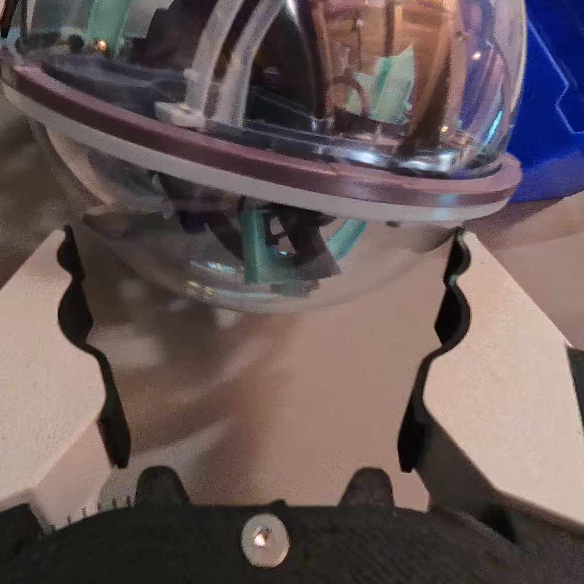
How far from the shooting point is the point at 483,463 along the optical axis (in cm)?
6.7

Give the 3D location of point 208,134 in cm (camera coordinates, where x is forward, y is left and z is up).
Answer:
(7.5, 1.6, 3.0)

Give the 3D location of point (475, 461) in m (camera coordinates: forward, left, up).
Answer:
(0.067, -0.027, -0.025)

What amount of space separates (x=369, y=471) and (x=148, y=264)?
0.08 metres

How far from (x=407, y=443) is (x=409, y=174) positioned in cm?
5.3

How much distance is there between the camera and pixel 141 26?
80mm

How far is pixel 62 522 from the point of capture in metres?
0.07

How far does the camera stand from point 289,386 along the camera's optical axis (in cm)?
20.2

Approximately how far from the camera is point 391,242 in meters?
0.10

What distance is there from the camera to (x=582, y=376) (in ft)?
0.27

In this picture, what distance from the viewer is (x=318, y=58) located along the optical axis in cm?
8.1

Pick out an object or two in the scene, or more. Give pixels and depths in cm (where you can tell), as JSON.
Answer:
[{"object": "maze ball", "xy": [251, 39], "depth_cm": 7.8}, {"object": "ring", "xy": [304, 172]}]

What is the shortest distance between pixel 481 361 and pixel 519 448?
18 mm

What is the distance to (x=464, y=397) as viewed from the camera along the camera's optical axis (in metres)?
0.08
